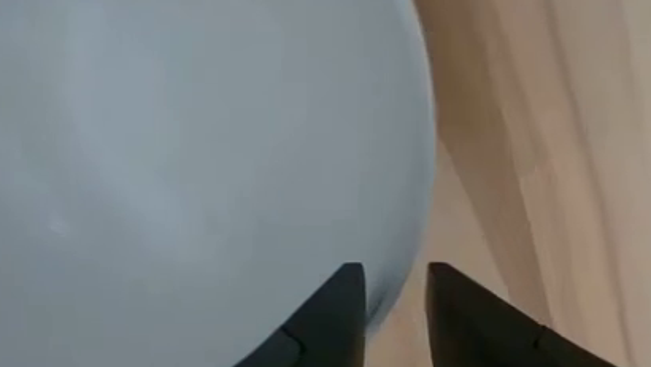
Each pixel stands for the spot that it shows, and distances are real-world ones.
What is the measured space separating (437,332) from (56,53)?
160 millimetres

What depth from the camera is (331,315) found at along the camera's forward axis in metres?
0.08

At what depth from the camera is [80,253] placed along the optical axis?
0.18 m

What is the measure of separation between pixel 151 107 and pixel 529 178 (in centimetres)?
13.9

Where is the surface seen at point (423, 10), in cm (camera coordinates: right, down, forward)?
(3.3, -5.7, 16.9)

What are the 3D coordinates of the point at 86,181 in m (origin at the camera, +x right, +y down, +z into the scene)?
(-0.086, 0.000, 0.190)

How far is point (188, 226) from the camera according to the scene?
19.6 cm

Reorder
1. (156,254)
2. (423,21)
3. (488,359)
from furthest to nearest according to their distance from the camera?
(156,254), (423,21), (488,359)

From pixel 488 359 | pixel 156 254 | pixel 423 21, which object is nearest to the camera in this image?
pixel 488 359

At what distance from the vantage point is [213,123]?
0.19m

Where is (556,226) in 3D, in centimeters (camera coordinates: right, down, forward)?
(8.6, 1.6, 18.5)

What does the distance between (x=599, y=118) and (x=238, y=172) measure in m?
0.13

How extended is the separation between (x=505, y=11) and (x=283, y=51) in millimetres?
75

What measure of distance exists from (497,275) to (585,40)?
0.09m

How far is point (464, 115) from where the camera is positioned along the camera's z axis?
0.18 m

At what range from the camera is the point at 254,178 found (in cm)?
18.8

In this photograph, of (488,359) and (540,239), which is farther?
(540,239)

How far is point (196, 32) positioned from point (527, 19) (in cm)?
11.2

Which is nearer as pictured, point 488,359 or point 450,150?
point 488,359

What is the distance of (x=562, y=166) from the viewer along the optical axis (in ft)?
0.58

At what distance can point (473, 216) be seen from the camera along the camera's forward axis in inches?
7.37

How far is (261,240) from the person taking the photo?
18.8 centimetres
